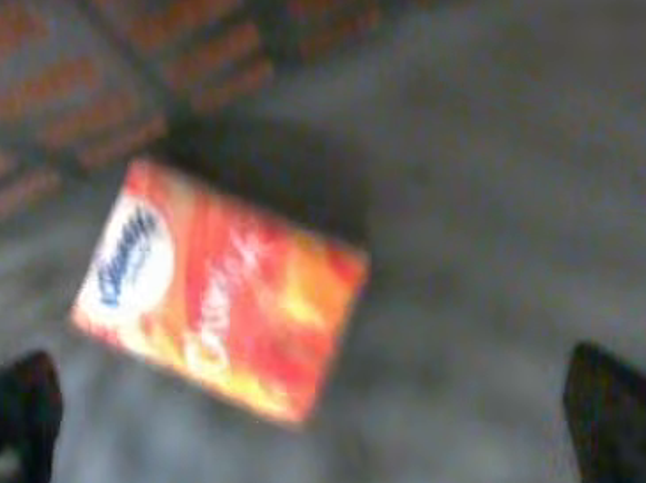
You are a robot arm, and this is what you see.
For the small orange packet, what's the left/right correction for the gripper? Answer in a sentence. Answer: In the left-right direction, the small orange packet is displaced from the claw by 0.027 metres to the left.
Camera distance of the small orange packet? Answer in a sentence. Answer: In camera coordinates, the small orange packet has a depth of 0.161 metres.
